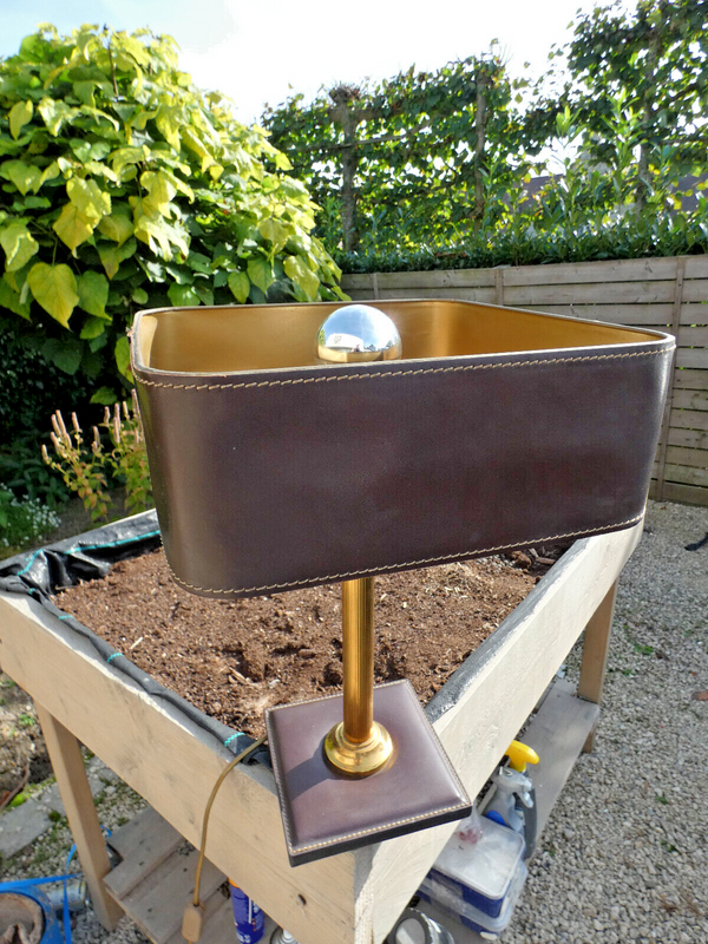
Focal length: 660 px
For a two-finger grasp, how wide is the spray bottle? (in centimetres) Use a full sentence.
For the spray bottle, the width is 8.3 centimetres.
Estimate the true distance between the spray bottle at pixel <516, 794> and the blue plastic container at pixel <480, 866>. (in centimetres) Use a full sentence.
The distance from the spray bottle at pixel <516, 794> to the blue plastic container at pixel <480, 866> is 19.1 centimetres.
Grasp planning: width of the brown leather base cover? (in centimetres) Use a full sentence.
From the image, the width of the brown leather base cover is estimated at 15.7 centimetres.
